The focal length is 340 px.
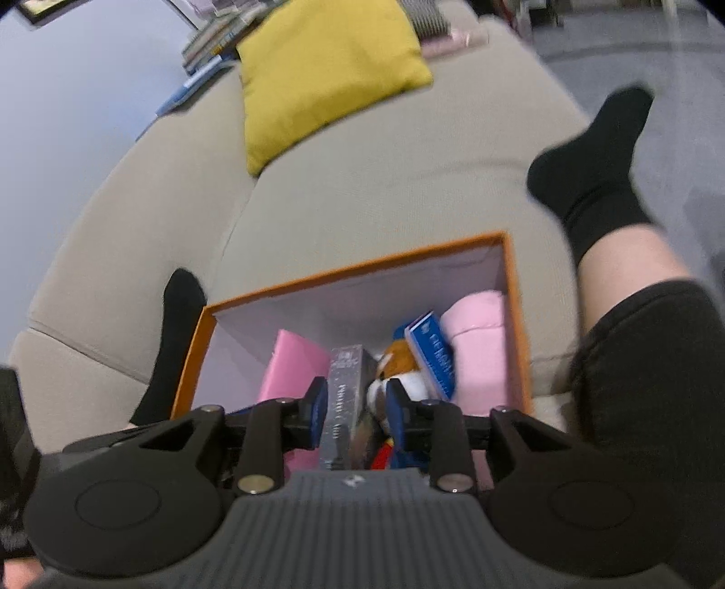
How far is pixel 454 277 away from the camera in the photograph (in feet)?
0.54

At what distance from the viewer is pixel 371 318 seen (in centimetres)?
20.9

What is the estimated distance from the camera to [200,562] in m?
0.04

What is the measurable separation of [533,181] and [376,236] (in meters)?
0.17

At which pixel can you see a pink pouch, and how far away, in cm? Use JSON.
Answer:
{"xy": [480, 345], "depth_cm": 14.3}

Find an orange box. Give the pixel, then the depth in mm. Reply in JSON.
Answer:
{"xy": [354, 267], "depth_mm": 178}

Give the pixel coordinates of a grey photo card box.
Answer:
[342,399]

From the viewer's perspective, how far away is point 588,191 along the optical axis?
0.704ft

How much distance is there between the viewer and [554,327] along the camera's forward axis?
0.22 metres

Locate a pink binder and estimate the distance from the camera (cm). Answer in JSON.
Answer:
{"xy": [295, 367], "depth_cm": 20.7}

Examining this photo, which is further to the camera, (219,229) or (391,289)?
(219,229)

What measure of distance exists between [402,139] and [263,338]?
0.33 meters

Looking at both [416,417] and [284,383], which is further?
[284,383]

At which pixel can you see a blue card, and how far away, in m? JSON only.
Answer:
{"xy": [431, 354], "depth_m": 0.165}

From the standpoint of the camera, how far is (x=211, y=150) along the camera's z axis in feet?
2.08

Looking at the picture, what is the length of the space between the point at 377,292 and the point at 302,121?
0.53 meters

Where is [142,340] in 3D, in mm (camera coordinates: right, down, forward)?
(-342, 52, 459)

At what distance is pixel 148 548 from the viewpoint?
3.5cm

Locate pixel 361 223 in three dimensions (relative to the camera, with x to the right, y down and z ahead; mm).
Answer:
(5, -96, 374)

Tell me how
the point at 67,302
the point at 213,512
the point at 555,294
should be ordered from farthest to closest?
the point at 67,302 → the point at 555,294 → the point at 213,512

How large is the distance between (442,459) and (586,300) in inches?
7.56

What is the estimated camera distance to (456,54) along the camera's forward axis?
1.728 feet
